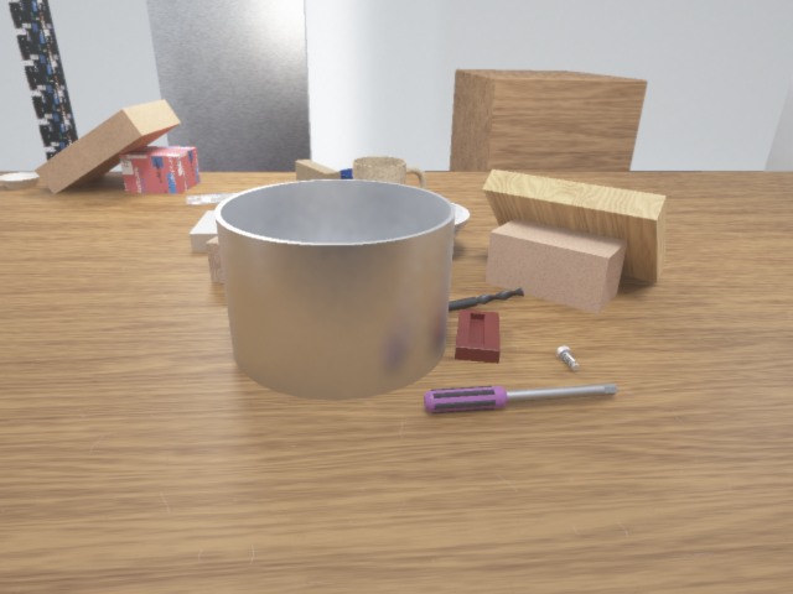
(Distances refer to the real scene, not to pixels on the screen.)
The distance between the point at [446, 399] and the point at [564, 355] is 12.4 centimetres.
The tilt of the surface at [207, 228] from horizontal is 2°.
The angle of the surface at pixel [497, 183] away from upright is 46°.
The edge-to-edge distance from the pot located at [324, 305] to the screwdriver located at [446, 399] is 2.7 centimetres.
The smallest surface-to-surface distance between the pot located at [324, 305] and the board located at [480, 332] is 0.8 centimetres.
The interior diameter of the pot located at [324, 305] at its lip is 17.6 centimetres.
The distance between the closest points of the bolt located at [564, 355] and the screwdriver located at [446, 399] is 2.9 centimetres.
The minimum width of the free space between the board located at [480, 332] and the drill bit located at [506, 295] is 1.7 centimetres.
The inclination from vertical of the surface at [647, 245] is 44°.
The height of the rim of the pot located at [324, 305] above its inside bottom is 11.0 centimetres.
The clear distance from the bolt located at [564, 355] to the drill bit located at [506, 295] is 10.6 centimetres.
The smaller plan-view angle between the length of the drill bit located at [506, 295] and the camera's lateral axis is 25°.
